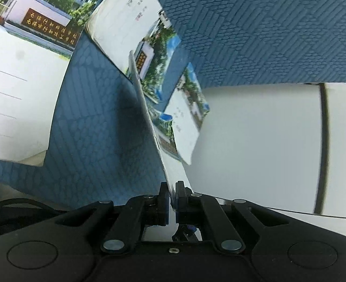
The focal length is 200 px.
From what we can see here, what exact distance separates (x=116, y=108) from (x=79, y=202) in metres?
0.15

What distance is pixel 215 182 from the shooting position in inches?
20.25

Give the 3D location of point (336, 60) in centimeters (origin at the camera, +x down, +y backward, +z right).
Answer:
(-17.9, -30.8, 37.3)

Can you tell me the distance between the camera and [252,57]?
40.1 centimetres

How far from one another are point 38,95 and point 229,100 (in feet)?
1.76

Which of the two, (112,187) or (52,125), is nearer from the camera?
(52,125)

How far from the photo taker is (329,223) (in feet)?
1.06

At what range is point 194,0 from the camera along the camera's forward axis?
1.034ft

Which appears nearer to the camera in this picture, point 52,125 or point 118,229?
point 118,229

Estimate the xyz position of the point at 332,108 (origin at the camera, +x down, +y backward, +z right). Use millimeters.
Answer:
(-86, -415, 446)

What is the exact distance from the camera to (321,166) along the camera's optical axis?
0.39m

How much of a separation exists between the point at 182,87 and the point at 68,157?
0.31 meters

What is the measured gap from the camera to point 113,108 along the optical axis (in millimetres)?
282

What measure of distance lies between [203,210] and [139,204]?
0.03m

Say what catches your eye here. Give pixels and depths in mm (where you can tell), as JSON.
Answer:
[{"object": "white tabletop", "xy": [268, 143], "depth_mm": 483}, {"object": "large booklet", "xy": [0, 76]}, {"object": "blue textured cloth", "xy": [268, 22], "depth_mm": 307}]

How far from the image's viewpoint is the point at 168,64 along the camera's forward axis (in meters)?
0.39

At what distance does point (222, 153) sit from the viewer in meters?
0.54

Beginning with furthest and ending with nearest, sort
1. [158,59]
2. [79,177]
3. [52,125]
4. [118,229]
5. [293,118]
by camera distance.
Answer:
[293,118] > [158,59] > [79,177] > [52,125] > [118,229]
